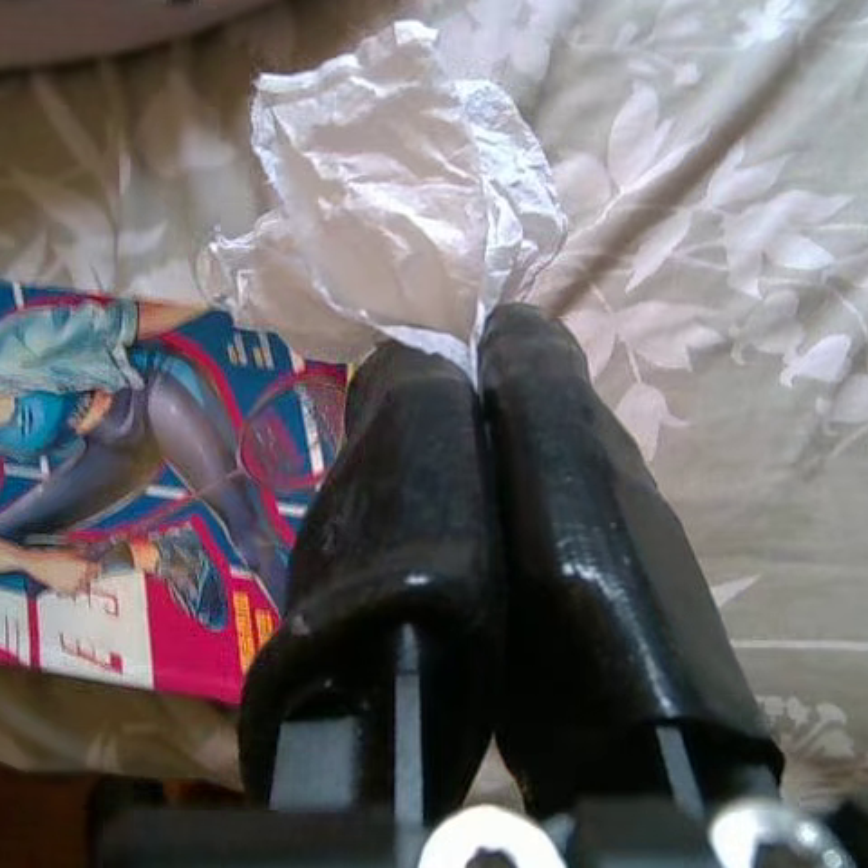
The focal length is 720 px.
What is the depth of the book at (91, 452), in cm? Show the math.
True size ≈ 14.6 cm
Edge pixels: (58, 672), (115, 299)
Apparent size = √((115 - 58)² + (672 - 299)²) = 377 px
Distance = focal length × true size / apparent size = 720 × 14.6 / 377 = 27.9 cm
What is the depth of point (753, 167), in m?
0.308
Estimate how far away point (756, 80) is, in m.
0.314
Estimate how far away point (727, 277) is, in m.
0.300
